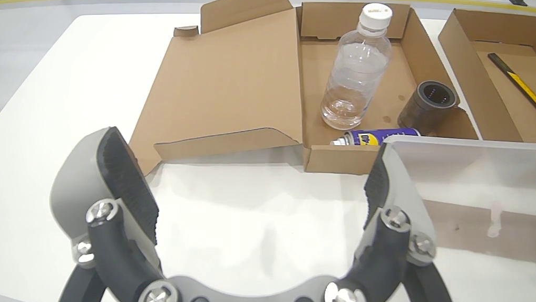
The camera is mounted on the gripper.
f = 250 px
Tell me how wide the upright bottle is.
a. 93 millimetres
b. 142 millimetres
c. 61 millimetres
d. 218 millimetres
c
Which has the larger depth value, the table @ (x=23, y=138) or the black cylinder?
a. the black cylinder
b. the table
b
Not the pixel distance, the real one: how far is the table from the black cylinder @ (x=428, y=104)?
a. 1268 millimetres
b. 645 millimetres
c. 328 millimetres
b
